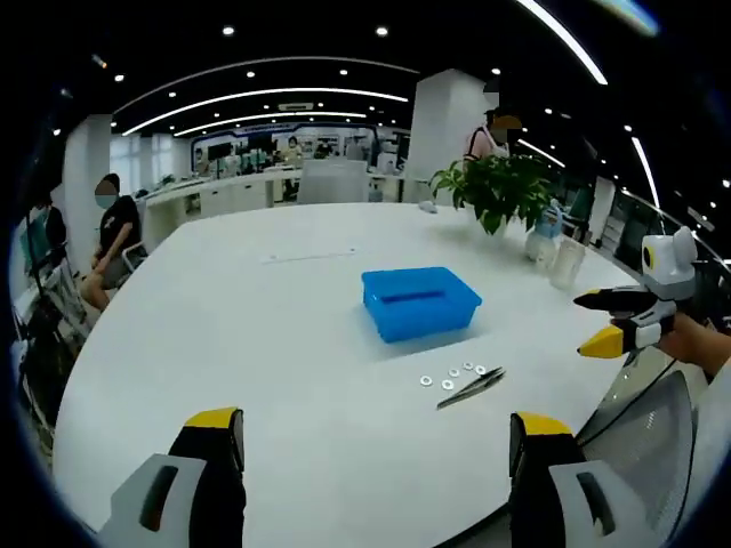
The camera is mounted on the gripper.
Tell me how much more distant point (417, 249) is than point (344, 395). (Unit: centimeters) Roughly is fine.
=> Around 39cm.
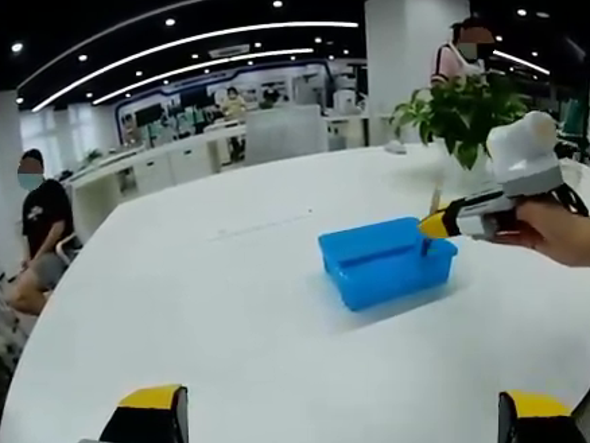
Tell me how much more distant point (451, 173) is than point (363, 391). (Unit: centimeters) Roughly is fine.
=> Around 49cm.
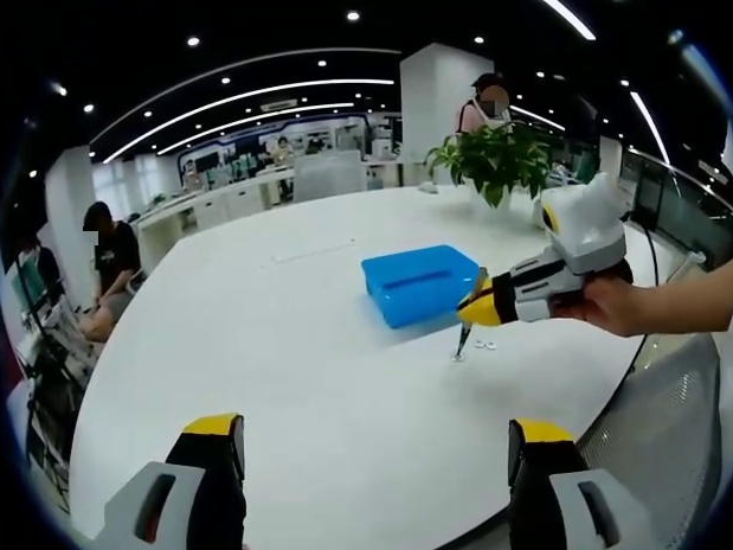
Tell me how much more distant point (441, 388) is than point (357, 465). (Unit: centimeters) Roughly is fine.
=> Around 7cm.
